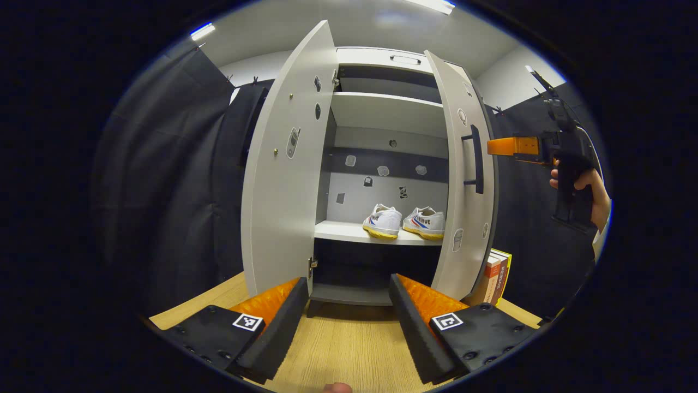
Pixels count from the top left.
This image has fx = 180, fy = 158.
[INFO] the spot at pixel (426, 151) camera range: 68.5 centimetres.
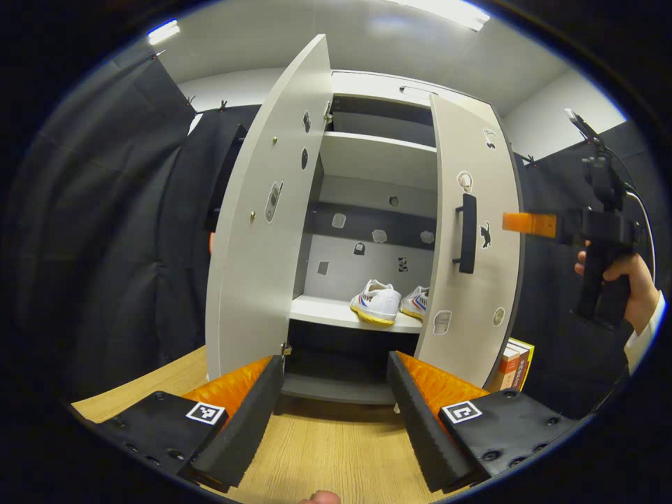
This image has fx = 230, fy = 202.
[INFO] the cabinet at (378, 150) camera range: 52.7 centimetres.
